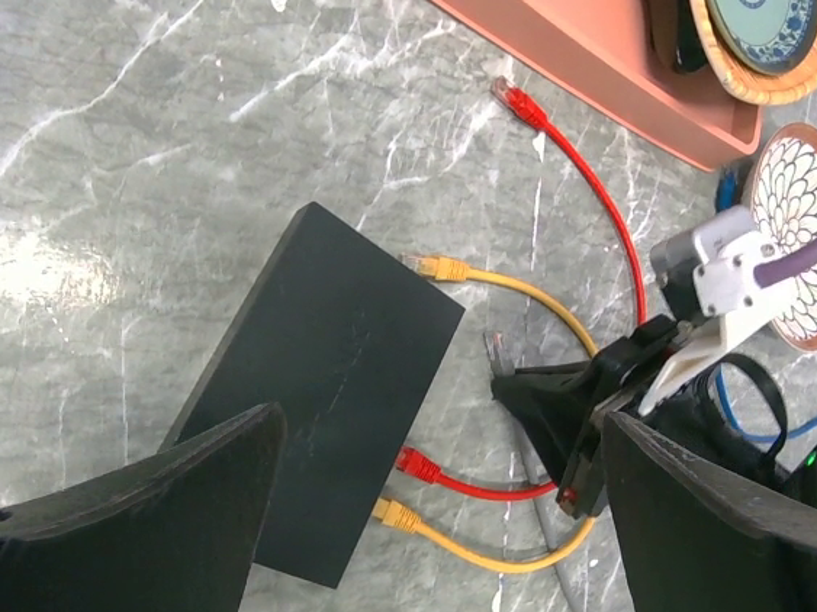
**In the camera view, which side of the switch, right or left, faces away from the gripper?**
left

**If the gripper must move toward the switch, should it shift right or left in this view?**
left

